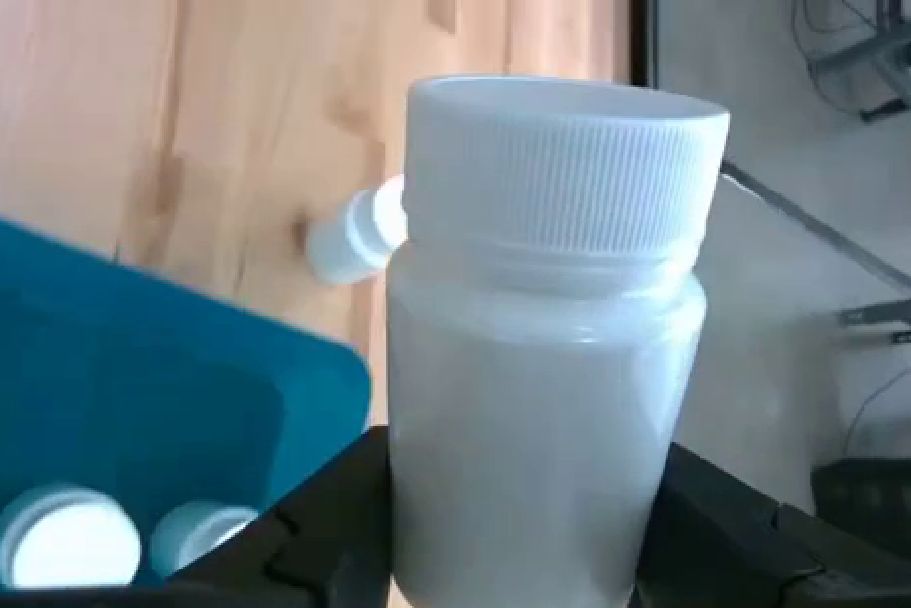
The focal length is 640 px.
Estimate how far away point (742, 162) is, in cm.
244.5
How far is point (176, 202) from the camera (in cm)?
30.4
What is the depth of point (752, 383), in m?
2.33
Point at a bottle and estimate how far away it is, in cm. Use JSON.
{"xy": [549, 295], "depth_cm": 6.2}
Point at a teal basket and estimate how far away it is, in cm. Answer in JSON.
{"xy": [36, 368], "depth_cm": 26.2}
